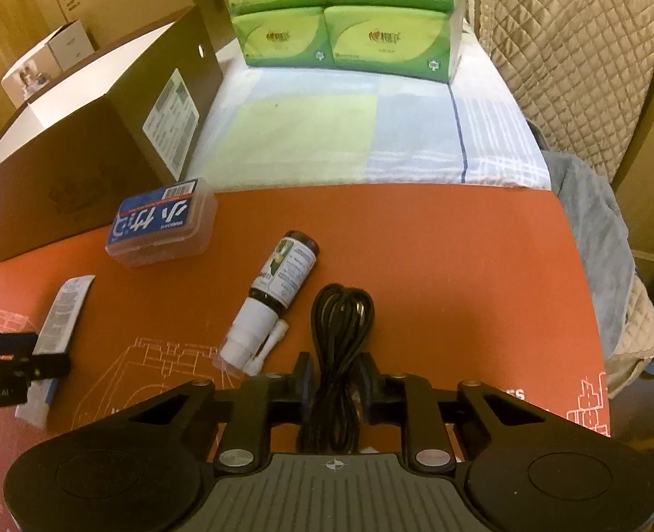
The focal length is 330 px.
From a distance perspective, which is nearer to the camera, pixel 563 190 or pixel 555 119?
pixel 563 190

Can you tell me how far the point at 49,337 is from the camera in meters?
0.209

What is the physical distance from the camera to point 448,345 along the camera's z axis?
0.549 feet

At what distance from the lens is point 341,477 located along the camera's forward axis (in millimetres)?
51

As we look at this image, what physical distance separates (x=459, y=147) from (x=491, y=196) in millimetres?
55

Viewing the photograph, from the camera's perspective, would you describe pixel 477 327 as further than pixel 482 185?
No

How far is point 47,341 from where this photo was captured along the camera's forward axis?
0.206m

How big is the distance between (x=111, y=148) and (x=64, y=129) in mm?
43

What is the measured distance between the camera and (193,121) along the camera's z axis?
29.7 centimetres

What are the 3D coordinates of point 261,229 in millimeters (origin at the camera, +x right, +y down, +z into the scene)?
(-46, -26, 232)

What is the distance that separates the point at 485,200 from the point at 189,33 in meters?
0.337

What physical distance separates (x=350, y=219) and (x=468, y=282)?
0.289 ft

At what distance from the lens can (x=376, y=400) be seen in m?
0.092

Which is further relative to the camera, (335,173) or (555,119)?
(555,119)

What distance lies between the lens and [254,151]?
0.279 metres

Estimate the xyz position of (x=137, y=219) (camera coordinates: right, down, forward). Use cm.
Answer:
(-14.1, -3.6, 22.0)

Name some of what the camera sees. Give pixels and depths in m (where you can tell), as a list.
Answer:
- pale checked cloth [358,135]: 0.269 m
- blue label [160,226]: 0.210 m
- bundled black cable [342,329]

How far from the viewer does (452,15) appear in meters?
0.230
